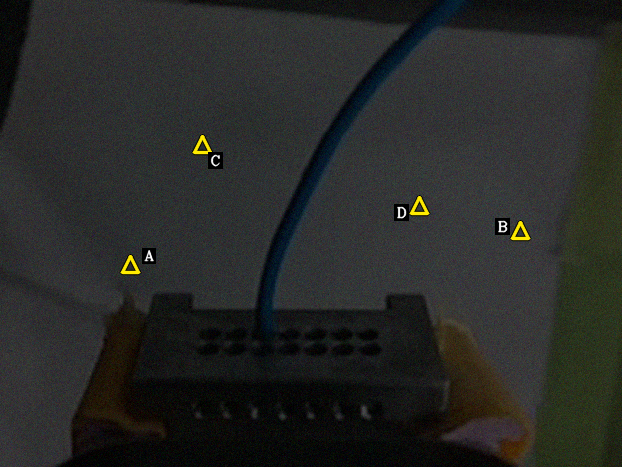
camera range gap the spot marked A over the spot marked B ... 0.107 m
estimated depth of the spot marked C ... 0.420 m
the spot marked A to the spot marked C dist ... 0.090 m
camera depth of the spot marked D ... 0.378 m
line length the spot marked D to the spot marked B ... 0.044 m
